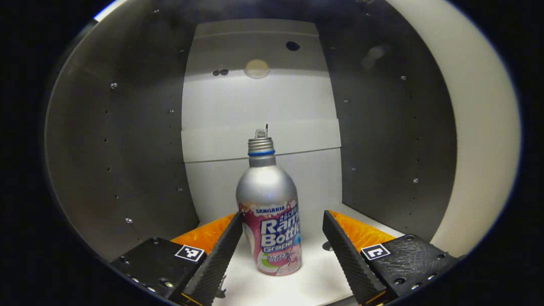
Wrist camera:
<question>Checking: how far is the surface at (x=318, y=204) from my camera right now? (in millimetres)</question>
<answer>330</answer>
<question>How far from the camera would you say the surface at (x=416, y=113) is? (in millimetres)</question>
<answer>130</answer>
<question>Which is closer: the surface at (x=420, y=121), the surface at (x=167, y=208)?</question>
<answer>surface at (x=420, y=121)</answer>
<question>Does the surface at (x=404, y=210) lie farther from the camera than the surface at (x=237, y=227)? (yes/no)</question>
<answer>Yes</answer>
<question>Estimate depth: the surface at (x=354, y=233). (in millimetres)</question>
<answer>94</answer>
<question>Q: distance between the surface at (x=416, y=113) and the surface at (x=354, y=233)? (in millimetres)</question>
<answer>167</answer>
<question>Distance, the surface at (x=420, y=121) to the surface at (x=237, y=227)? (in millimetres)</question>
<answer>233</answer>
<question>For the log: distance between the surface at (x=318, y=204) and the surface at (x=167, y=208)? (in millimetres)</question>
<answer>296</answer>
